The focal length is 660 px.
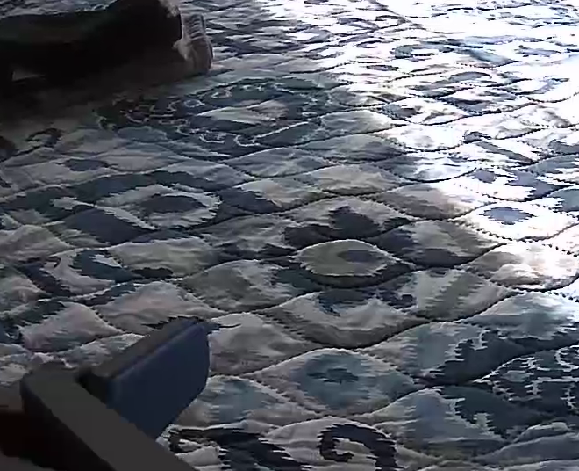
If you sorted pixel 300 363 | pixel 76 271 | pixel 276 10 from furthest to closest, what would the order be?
pixel 276 10, pixel 76 271, pixel 300 363

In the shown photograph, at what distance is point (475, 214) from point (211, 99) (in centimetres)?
28.3

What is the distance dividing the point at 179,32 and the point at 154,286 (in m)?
0.32

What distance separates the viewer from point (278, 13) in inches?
31.17

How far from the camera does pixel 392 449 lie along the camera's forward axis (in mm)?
296

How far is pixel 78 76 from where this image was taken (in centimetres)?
59.5

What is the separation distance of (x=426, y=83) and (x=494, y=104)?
0.232 feet

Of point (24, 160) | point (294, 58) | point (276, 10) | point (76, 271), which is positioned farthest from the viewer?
point (276, 10)

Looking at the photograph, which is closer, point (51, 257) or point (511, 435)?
point (511, 435)

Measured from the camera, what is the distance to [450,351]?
0.34 meters

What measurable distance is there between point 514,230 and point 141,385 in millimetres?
349

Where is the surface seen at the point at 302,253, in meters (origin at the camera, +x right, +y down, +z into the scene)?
(0.008, 0.011, 0.410)

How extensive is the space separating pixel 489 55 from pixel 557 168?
21.5cm

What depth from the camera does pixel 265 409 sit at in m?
0.32

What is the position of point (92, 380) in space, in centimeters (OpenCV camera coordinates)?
(-3.3, 2.4, 10.3)

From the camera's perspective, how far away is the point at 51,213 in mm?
461

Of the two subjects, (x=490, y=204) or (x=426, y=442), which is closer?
(x=426, y=442)

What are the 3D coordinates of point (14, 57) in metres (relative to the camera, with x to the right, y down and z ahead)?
(-0.267, -0.158, 0.566)

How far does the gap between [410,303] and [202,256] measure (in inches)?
5.26

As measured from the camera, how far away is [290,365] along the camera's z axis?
34.1 centimetres

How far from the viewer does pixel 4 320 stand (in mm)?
377

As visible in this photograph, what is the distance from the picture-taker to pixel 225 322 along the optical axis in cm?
36.9

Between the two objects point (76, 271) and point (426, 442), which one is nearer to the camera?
point (426, 442)
